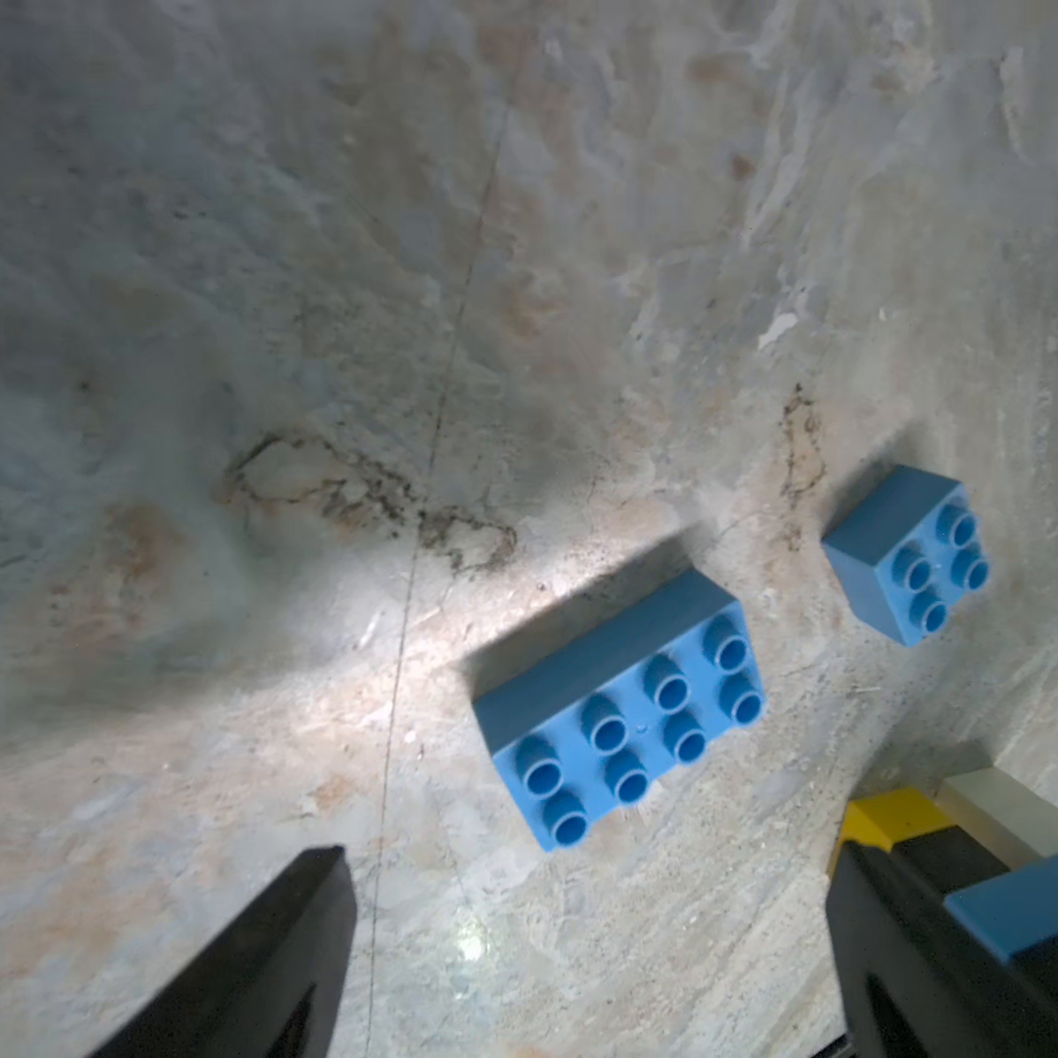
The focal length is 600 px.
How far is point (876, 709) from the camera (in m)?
0.196
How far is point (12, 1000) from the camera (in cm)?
11.8
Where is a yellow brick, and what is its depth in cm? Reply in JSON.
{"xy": [889, 815], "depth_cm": 20.3}
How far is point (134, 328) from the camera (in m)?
0.094
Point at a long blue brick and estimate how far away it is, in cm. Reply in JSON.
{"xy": [621, 710], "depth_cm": 13.1}
